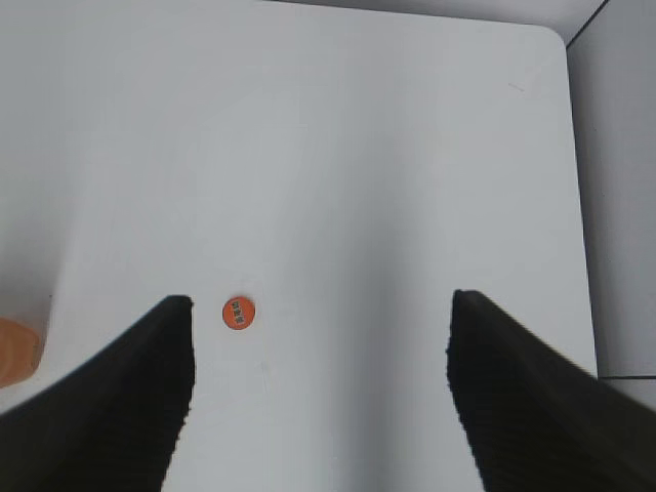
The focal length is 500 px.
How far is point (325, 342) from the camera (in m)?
0.47
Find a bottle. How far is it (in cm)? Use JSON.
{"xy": [15, 354], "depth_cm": 41.8}
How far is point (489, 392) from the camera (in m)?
0.10
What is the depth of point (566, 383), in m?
0.08
